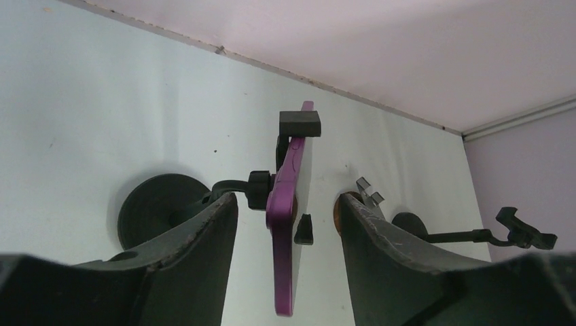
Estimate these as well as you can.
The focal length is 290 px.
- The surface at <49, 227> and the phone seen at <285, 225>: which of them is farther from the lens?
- The surface at <49, 227>
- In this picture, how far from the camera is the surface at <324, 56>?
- Roughly 49.3 cm
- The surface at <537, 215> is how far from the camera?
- Roughly 76.5 cm
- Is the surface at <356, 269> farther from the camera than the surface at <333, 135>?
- No
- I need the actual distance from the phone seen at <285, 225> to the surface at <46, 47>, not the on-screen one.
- Roughly 36.5 cm
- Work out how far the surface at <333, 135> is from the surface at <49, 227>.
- Roughly 42.5 cm
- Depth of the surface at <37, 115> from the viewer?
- Roughly 29.4 cm
